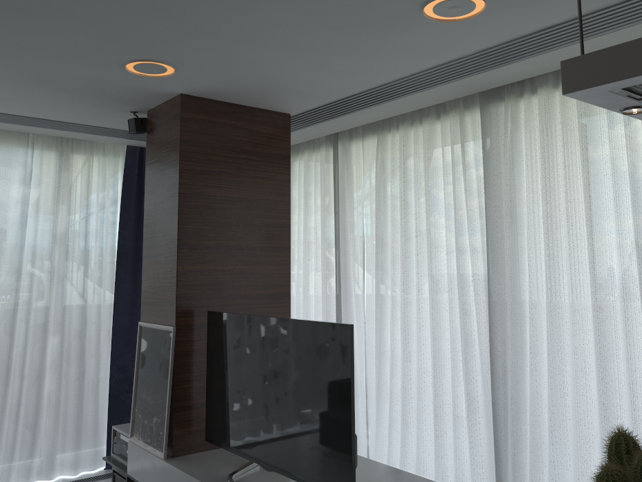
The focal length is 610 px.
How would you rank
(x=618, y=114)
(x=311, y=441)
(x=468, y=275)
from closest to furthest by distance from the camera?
(x=311, y=441), (x=618, y=114), (x=468, y=275)

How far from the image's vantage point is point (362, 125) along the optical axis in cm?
453

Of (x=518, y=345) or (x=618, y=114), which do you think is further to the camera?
(x=518, y=345)

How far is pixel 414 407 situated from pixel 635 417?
1478mm

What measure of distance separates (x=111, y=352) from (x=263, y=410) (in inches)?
92.3

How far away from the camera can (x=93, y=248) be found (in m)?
4.91

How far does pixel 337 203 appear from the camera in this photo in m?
4.74

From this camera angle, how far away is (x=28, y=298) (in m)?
4.56

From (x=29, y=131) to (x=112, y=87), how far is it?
1.46m

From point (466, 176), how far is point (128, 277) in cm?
287

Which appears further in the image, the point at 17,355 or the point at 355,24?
the point at 17,355

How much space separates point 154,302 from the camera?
3.71 meters

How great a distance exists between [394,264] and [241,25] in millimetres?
2179

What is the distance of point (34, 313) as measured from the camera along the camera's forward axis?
4.63 metres

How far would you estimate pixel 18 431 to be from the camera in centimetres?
450

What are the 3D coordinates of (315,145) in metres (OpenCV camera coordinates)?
(-0.04, -0.78, 4.97)

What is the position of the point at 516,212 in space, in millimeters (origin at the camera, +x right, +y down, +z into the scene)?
(1099, -162, 3430)

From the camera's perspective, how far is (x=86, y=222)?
479 cm

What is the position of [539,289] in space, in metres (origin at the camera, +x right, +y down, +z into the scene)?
(1.20, 0.26, 3.37)

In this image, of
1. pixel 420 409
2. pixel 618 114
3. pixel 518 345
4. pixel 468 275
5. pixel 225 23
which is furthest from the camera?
pixel 420 409

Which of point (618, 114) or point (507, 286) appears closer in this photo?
point (618, 114)

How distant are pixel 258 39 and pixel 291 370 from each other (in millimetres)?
1512

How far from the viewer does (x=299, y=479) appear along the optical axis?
2775 millimetres
